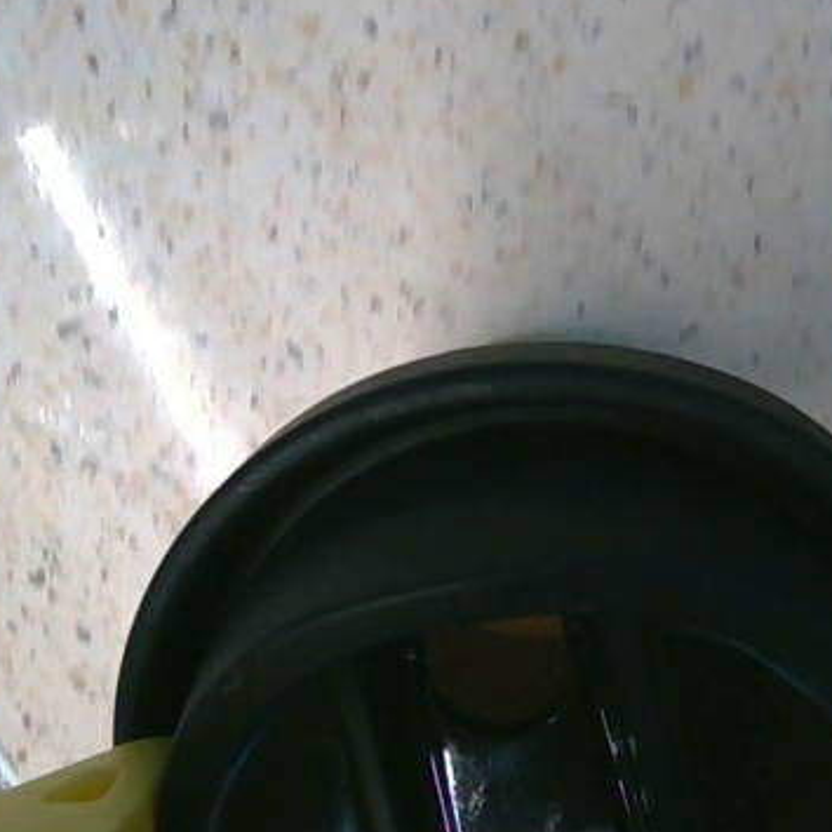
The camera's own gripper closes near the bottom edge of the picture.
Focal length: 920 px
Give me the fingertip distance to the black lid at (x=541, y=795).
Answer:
0.009 m
